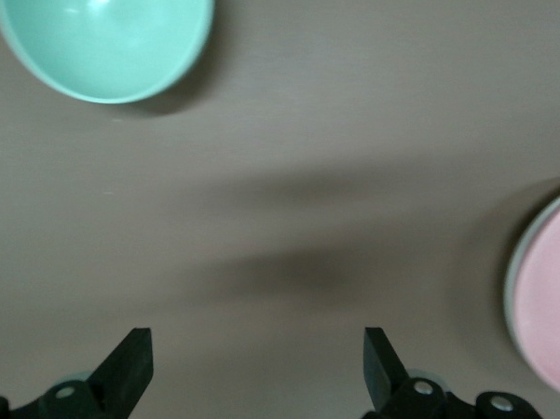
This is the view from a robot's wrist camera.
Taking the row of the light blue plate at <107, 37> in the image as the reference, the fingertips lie below it.
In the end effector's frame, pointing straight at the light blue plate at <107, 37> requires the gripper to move up.
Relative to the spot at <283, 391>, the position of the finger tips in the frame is higher.
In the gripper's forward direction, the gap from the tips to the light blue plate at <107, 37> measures 4.7 inches.
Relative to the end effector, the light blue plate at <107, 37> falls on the left.
